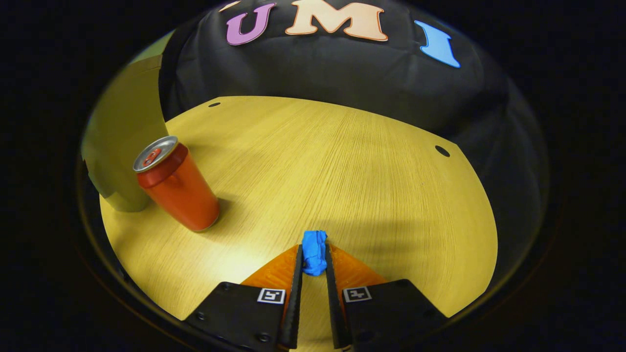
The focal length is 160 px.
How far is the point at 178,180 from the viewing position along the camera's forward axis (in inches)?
3.74

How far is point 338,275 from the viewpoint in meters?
0.088

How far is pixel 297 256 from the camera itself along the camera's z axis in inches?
4.55

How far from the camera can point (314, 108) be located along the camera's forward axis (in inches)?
16.38

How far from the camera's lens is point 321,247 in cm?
12.7

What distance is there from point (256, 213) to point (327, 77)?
53.4 cm

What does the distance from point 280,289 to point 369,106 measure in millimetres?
585

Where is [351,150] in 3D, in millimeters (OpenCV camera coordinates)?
(75, -84, 267)

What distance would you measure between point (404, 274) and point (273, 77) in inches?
28.63

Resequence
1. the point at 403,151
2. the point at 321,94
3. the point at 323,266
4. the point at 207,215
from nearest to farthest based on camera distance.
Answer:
the point at 323,266 → the point at 207,215 → the point at 403,151 → the point at 321,94

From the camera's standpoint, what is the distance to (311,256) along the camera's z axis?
119 mm

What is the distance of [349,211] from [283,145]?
0.174 m

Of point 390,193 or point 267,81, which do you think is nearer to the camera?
point 390,193

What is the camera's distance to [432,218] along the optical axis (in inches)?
6.79

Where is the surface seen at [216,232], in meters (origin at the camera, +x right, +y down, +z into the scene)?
(-0.103, 0.051, 0.151)

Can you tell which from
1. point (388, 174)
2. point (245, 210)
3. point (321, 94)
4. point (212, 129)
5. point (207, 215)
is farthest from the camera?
point (321, 94)

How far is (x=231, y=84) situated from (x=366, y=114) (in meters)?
0.626

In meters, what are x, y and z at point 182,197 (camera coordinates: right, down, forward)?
(-0.108, 0.005, 0.104)

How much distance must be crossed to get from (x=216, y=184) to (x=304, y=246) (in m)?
0.159

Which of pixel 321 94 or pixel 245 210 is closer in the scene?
pixel 245 210

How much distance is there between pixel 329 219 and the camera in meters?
0.173

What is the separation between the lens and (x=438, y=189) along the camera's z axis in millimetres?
212

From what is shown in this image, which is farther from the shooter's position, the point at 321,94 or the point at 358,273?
the point at 321,94
